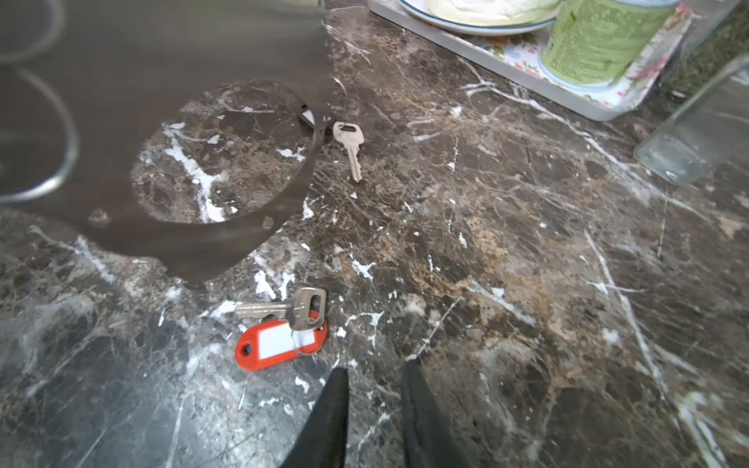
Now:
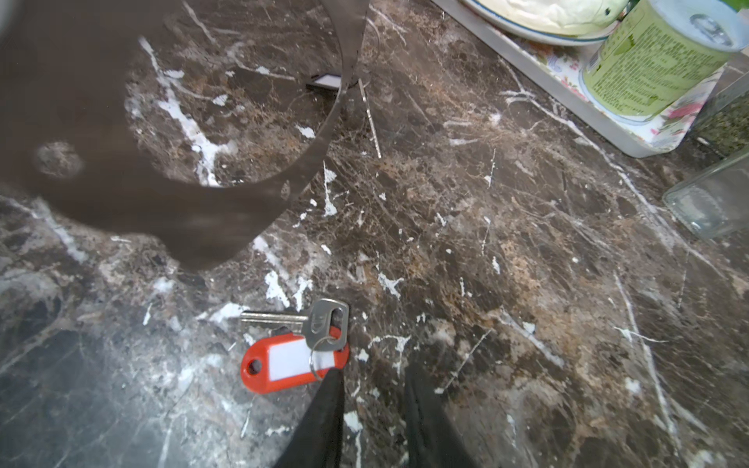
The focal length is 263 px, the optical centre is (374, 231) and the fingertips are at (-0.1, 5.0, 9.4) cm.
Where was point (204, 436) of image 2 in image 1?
[208, 410]
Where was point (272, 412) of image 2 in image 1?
[264, 386]
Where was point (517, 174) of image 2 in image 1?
[480, 156]
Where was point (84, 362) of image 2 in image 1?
[115, 359]
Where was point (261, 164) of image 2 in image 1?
[248, 185]
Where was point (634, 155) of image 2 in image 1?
[600, 119]
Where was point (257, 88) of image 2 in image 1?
[243, 124]
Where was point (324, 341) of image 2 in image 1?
[304, 322]
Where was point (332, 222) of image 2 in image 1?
[310, 224]
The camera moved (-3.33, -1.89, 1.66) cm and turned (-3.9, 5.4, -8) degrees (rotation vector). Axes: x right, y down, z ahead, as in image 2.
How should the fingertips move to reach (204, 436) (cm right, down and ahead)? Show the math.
In image 1: (208, 410)
Lens distortion: small
With the camera's turn undone = (208, 410) rotated by (3.9, -5.4, 8) degrees = (156, 370)
Parallax in y = 370 - 436 = -66 px
Pixels from centre = 370 - 231 = 139 px
Depth = (focal length · move down - pixels from centre · move ahead) / parallax = (263 · (-1.89) - 139 · 1.66) / (-66) = (-497.07 - 230.74) / (-66) = -727.81 / (-66) = 11.0 cm
Right of the camera ≈ -7.2 cm
Down from the camera ≈ 8.1 cm
From the fingertips = (right, down, depth) - fingertips = (-7.2, 8.1, 11.0) - (-0.1, 5.0, 9.4) = (-7.1, 3.1, 1.6) cm
Between the fingers? no
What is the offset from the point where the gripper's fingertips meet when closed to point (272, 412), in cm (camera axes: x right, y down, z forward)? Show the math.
In image 1: (264, 386)
Lens distortion: small
With the camera's turn undone = (264, 386) rotated by (3.9, -5.4, 8) degrees = (218, 351)
Parallax in y = 351 - 412 = -61 px
Pixels from centre = 351 - 231 = 120 px
Depth = (focal length · move down - pixels from centre · move ahead) / parallax = (263 · (-1.89) - 120 · 1.66) / (-61) = (-497.07 - 199.2) / (-61) = -696.27 / (-61) = 11.4 cm
Right of the camera ≈ -4.4 cm
Down from the camera ≈ 7.4 cm
From the fingertips = (right, down, depth) - fingertips = (-4.4, 7.4, 11.4) - (-0.1, 5.0, 9.4) = (-4.3, 2.4, 2.0) cm
Between the fingers? no
